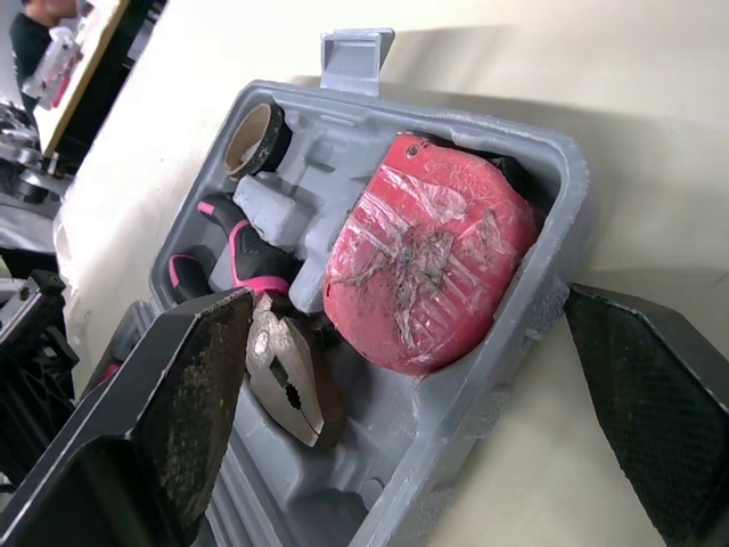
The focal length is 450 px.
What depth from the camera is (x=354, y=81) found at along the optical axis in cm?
16.1

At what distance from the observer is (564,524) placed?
0.287 ft

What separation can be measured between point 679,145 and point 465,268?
5.2 centimetres

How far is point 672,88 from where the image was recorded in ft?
0.322

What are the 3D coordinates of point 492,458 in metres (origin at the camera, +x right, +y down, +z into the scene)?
(0.030, 0.043, 0.102)

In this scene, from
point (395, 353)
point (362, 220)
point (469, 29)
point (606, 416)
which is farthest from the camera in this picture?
point (469, 29)

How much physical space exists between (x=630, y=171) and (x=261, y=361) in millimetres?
116

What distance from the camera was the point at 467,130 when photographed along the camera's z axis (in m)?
0.113

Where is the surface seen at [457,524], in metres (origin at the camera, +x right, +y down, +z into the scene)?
(0.022, 0.059, 0.103)

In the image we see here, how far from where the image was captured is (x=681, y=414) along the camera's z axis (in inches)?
2.43

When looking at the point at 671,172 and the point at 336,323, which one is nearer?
the point at 671,172

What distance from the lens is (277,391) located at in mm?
136

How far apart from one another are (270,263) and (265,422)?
0.185 feet

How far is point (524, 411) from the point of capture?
3.97 inches

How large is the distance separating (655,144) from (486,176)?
37mm

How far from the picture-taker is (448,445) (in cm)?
9.1

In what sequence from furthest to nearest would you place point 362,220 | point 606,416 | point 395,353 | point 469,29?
1. point 469,29
2. point 362,220
3. point 395,353
4. point 606,416

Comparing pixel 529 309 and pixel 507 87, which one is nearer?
pixel 529 309

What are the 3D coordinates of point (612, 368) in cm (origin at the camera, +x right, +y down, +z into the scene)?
(4.5, 1.7, 8.0)

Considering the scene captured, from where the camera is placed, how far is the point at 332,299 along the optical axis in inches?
4.95

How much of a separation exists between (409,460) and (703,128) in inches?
3.68

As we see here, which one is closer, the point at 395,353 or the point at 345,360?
the point at 395,353

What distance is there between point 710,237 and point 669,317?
2.6cm
